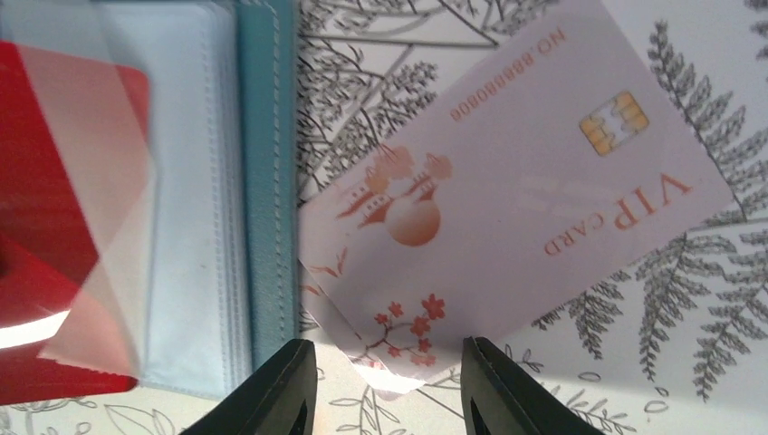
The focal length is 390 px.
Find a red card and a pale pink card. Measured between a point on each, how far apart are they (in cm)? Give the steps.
Red card: pixel (49, 254), depth ≈ 10.7 cm
Pale pink card: pixel (548, 174), depth ≈ 8.5 cm
Difference across the image ≈ 13.1 cm
Depth difference = 10.7 - 8.5 = 2.2 cm
Straight-line distance = √(difference across the image² + depth difference²) = √(13.1² + 2.2²) = 13.3 cm
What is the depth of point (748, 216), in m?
0.08
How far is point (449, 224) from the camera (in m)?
0.09
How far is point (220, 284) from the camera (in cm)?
10.2
